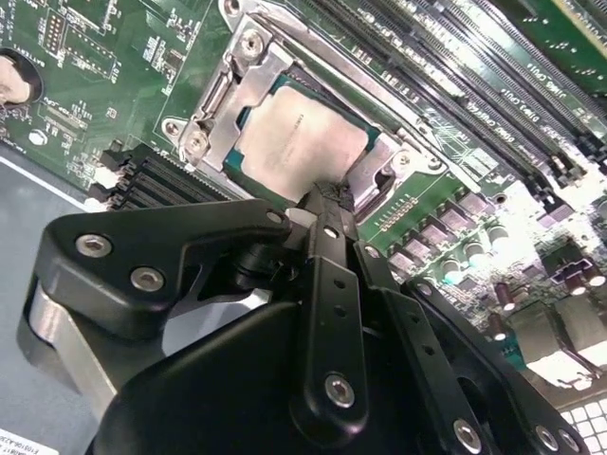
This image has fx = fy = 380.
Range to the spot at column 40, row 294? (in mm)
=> 68 millimetres
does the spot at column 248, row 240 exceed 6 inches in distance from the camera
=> Nope
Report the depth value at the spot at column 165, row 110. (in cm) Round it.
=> 16 centimetres
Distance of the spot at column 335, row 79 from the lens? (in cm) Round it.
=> 13 centimetres
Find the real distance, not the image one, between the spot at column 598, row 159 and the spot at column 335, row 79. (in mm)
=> 92 millimetres
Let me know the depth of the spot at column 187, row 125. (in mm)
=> 153 millimetres
